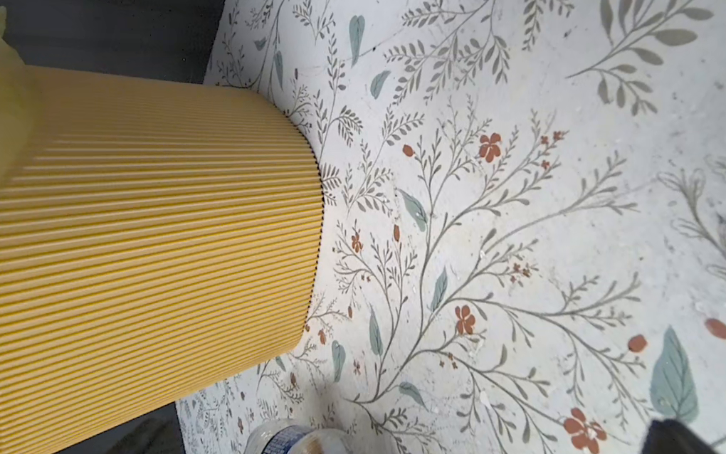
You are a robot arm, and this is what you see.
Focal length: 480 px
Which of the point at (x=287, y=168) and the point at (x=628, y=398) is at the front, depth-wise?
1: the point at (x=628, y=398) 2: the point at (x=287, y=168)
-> 1
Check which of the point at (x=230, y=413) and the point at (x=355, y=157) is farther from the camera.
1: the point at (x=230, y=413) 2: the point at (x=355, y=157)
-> 1
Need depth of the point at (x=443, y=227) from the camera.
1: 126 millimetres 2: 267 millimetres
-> 2
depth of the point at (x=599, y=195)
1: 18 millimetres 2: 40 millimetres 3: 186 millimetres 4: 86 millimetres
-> 3
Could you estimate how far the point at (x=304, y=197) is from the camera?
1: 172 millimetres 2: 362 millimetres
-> 2
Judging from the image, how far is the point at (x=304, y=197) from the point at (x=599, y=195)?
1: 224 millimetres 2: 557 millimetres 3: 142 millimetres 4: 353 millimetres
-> 1
